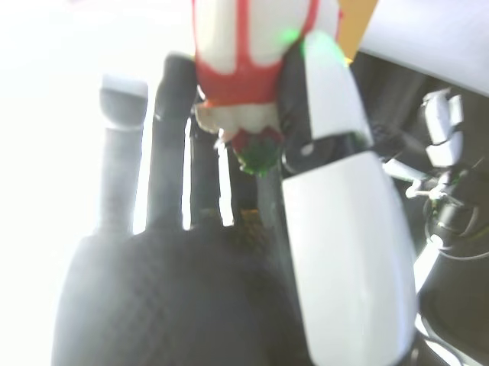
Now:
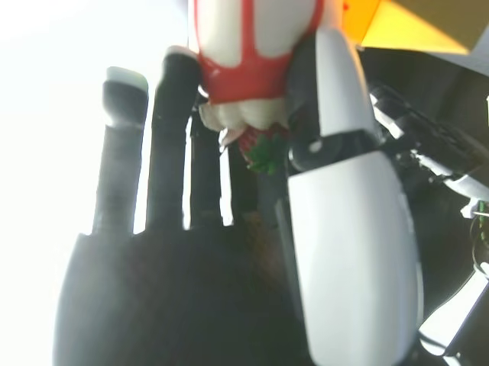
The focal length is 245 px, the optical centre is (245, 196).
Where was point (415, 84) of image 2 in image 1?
[391, 87]
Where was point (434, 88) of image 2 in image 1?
[407, 91]
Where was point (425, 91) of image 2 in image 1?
[400, 93]
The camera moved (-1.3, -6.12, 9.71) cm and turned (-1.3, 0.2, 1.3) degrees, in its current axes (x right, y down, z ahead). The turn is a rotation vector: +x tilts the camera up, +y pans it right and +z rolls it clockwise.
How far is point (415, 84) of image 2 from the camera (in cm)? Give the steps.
In image 1: (391, 87)
Lens distortion: too large to triangulate
Estimated depth ≈ 61.3 cm
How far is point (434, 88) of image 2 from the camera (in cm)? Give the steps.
In image 1: (407, 91)
Lens distortion: too large to triangulate
Estimated depth ≈ 58.7 cm
